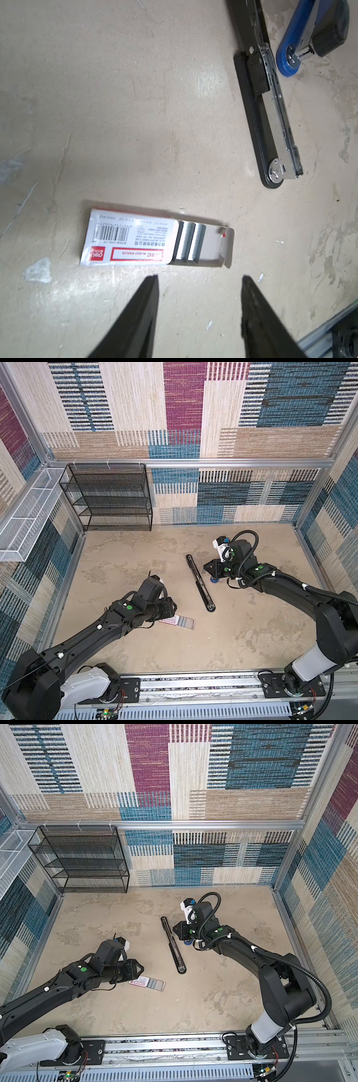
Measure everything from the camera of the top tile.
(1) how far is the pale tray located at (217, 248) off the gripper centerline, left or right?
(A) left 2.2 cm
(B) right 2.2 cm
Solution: (B)
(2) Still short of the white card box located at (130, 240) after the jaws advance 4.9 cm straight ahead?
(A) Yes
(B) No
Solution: (A)
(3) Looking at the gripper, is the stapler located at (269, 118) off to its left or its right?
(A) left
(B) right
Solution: (B)
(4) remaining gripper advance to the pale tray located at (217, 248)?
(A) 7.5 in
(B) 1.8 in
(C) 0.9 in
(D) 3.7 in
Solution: (D)
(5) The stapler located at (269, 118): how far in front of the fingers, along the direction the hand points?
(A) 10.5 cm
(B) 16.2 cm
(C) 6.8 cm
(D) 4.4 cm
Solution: (B)
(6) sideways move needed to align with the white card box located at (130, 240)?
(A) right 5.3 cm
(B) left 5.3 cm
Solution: (B)
